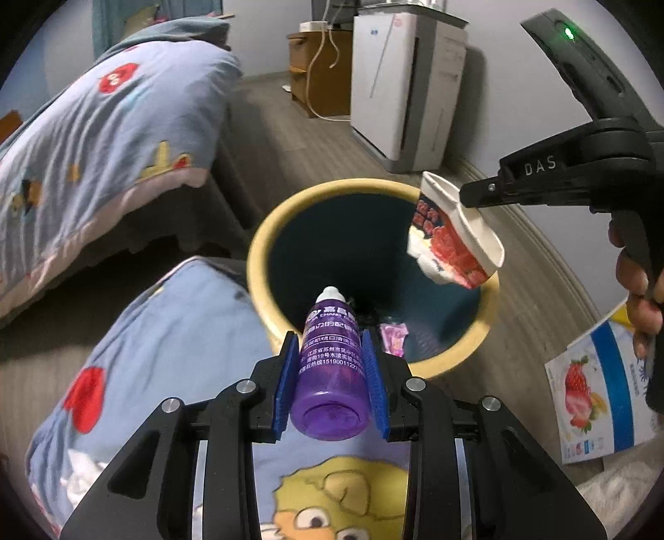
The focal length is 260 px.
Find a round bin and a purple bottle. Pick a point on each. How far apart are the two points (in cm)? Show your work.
Round bin: pixel (266, 233), depth ≈ 26.2 cm
Purple bottle: pixel (331, 374), depth ≈ 8.9 cm
Gap in the image plane ≈ 10.6 cm
Depth gap = 26.2 − 8.9 = 17.3 cm
Total distance = √(gap in the image plane² + depth gap²) = √(10.6² + 17.3²) = 20.3 cm
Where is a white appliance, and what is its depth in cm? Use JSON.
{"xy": [403, 96], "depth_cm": 59.9}
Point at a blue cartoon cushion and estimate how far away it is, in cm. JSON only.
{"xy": [166, 353], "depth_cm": 20.5}
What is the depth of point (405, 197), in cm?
31.7
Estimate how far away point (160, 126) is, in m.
0.205
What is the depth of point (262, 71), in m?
2.017
